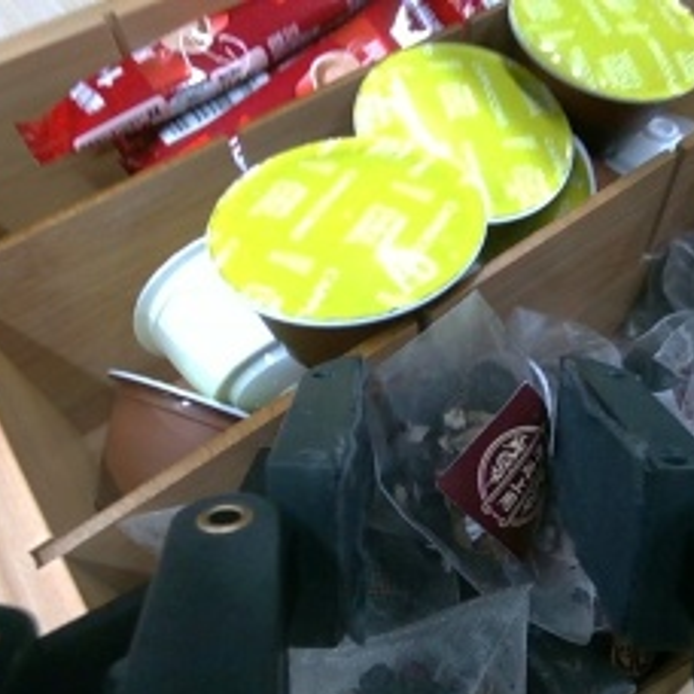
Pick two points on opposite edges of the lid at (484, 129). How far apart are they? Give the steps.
Physical span ≈ 5.2 cm
Endpoints: (383, 62), (563, 181)
Apparent span = √((563 − 383)² + (181 − 62)²) = 216 px
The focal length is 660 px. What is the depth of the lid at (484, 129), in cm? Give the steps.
Depth = focal length × physical span ÷ apparent span = 660 × 5.2 ÷ 216 = 15.9 cm
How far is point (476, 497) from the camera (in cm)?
9.0
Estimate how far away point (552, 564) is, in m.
0.094
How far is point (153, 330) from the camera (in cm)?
15.5
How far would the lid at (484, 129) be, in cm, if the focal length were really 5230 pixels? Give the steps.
Depth = focal length × physical span ÷ apparent span = 5230 × 5.2 ÷ 216 = 125.9 cm
